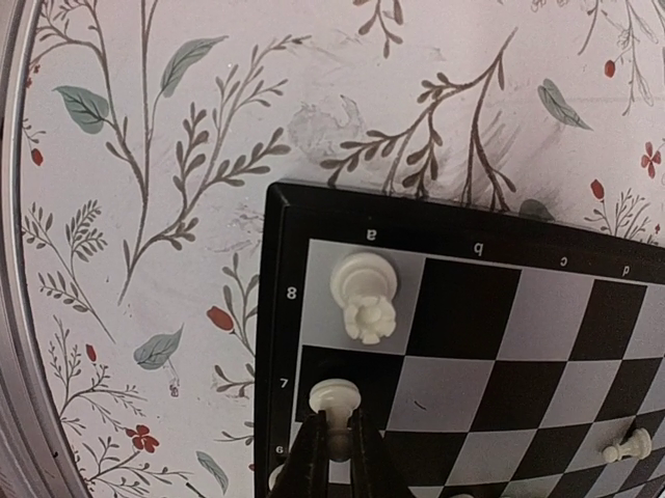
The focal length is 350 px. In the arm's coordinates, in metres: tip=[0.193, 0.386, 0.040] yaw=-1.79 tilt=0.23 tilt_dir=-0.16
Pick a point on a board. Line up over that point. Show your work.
Board: at (521, 362)
Going straight down, the gripper lands at: (338, 427)
Error right in the image ≈ 0.063 m
Error up in the image ≈ 0.009 m
Image right, in the arm's axes = (cos(yaw), sin(yaw)) = (cos(-1.79), sin(-1.79)) = (-0.217, -0.976)
Image up, in the arm's axes = (-sin(yaw), cos(yaw)) = (0.976, -0.217)
Move = error right * image right + error up * image up = 0.063 * (-0.217, -0.976) + 0.009 * (0.976, -0.217) = (-0.005, -0.063) m
New position = tip + move = (0.193, 0.386) + (-0.005, -0.063) = (0.188, 0.323) m
Distance to move = sqrt((-0.005)^2 + (-0.063)^2) = 0.063 m
Already lined up (within 0.02 m)? 0.063 >= 0.02, so no
